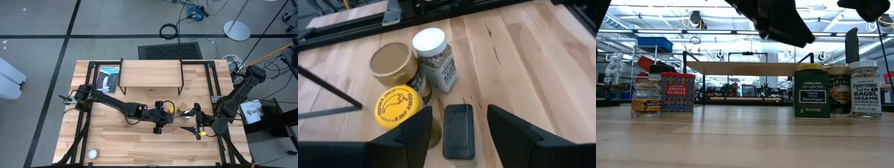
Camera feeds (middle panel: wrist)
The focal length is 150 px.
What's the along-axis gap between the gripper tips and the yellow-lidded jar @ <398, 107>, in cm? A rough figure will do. 4
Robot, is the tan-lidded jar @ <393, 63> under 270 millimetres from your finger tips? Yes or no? Yes.
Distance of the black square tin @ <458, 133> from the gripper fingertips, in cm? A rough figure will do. 5
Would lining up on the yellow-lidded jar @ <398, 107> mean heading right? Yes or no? No.
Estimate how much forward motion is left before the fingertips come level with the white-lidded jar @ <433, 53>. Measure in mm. 101
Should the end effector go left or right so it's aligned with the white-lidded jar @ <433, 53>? left
